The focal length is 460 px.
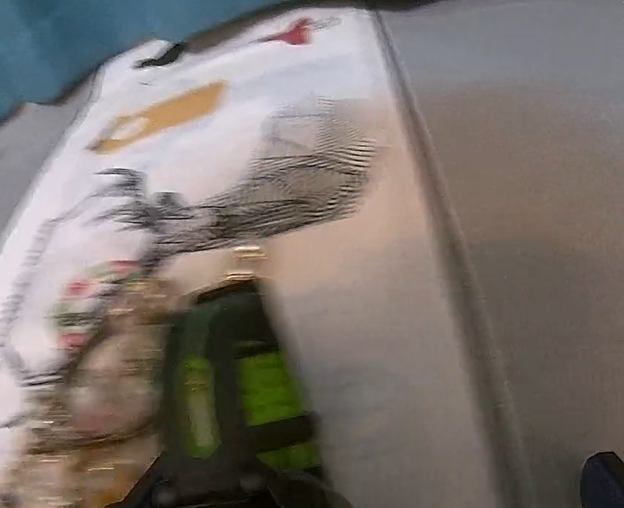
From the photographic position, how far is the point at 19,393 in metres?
0.19

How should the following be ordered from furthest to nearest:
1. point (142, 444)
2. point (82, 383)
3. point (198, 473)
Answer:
point (82, 383)
point (142, 444)
point (198, 473)

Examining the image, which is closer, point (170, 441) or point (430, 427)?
point (170, 441)

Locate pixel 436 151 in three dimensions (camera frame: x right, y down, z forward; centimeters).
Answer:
(5.6, -4.9, 20.4)

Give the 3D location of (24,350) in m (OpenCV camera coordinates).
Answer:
(-0.157, 0.044, 0.205)

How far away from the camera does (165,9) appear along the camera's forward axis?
1.275ft

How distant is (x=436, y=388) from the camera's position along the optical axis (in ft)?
0.42

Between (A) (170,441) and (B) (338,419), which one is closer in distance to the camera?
(A) (170,441)

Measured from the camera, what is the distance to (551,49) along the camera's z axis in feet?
0.84

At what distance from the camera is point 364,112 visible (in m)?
0.25

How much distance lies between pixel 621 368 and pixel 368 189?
127 millimetres

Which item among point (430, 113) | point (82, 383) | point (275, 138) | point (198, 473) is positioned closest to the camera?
point (198, 473)

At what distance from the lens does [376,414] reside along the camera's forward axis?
12.8 centimetres

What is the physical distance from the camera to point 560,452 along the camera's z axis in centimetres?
10.1

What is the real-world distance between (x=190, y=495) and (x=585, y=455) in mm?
101

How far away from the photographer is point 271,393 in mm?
92

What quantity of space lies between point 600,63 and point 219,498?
303mm

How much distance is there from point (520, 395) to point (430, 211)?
0.280 ft

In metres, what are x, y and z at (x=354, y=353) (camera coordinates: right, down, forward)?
(0.014, 0.032, 0.145)

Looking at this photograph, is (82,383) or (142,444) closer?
(142,444)

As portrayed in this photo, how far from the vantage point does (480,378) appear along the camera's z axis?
12.5cm

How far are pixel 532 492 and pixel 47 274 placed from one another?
26.9 cm
